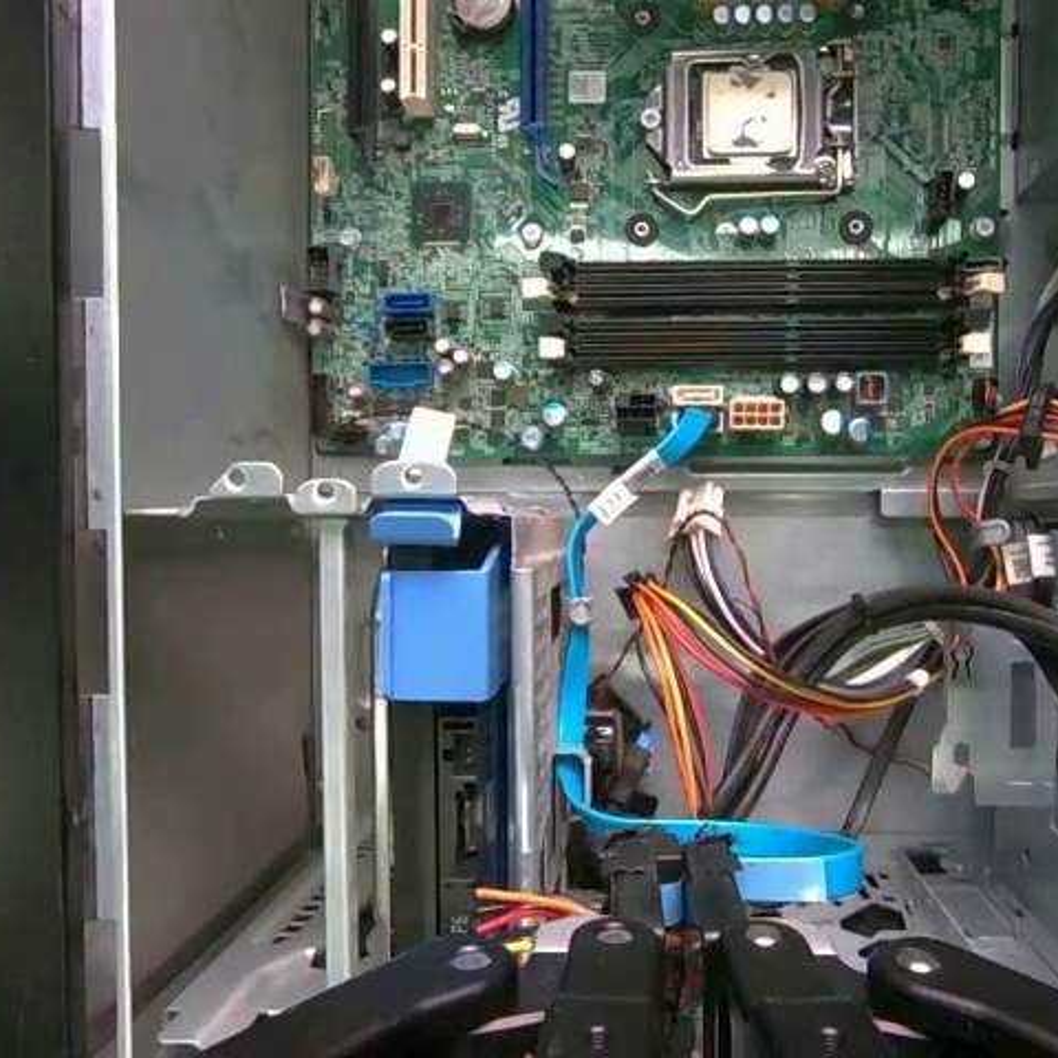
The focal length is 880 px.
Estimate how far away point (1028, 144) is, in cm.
30.4
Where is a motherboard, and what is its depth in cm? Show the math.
Position in the image: (600, 219)
Endpoints: (311, 231), (999, 231)
Apparent span = 999 - 311 = 688 px
True span ~ 24.5 cm
Distance from the camera = focal length * true span / apparent span = 880 * 24.5 / 688 = 31.3 cm
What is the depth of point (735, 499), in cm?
32.1
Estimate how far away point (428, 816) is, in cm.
18.0
